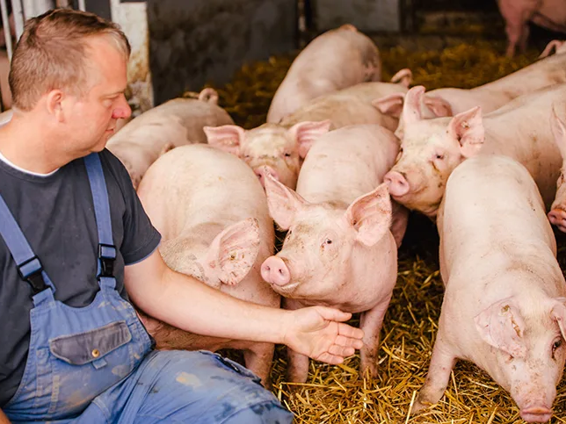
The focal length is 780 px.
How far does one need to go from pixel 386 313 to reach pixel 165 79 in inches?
124

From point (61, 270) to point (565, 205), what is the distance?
8.50 feet

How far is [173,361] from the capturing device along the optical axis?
249 centimetres

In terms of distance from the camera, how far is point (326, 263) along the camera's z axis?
10.5ft

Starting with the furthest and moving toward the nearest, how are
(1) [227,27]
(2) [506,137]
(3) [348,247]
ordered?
(1) [227,27] > (2) [506,137] > (3) [348,247]

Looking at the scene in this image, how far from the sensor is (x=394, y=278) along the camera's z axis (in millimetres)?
3684

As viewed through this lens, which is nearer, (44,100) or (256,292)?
(44,100)

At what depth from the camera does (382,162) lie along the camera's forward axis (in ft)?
14.4

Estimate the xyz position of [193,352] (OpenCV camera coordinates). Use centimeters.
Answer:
(-29, 46, 256)

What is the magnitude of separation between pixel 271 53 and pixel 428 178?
480cm

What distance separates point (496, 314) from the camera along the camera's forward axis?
273 cm

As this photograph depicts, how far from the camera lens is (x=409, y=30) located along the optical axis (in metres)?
9.02

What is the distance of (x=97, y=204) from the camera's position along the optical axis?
2.44m

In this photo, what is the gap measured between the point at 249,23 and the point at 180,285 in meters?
5.86

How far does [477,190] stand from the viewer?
3.66 meters

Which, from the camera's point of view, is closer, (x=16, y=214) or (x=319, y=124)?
(x=16, y=214)

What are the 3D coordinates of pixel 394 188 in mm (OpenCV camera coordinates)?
(586, -125, 4086)

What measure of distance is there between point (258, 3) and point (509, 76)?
133 inches

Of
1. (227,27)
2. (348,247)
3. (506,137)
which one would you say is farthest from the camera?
(227,27)

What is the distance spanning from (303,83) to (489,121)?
1.86m

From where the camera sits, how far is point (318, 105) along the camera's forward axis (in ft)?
17.3

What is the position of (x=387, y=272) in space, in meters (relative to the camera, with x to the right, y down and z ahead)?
(0.48, 0.28, 3.59)

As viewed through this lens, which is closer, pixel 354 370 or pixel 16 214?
pixel 16 214
